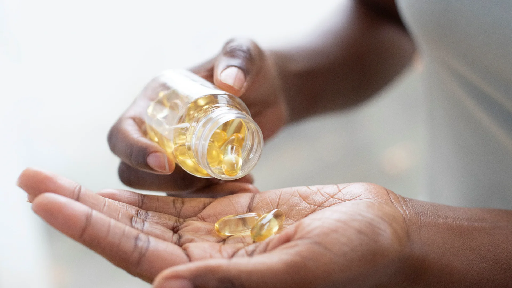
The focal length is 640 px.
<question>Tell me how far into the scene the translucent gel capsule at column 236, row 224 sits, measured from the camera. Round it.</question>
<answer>30 centimeters</answer>
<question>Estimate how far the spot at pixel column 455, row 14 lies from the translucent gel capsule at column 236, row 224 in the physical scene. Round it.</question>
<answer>16 centimeters</answer>
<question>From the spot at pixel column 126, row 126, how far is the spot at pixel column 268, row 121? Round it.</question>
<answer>10 centimeters</answer>
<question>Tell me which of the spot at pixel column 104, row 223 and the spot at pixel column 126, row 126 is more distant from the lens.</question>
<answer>The spot at pixel column 126, row 126</answer>
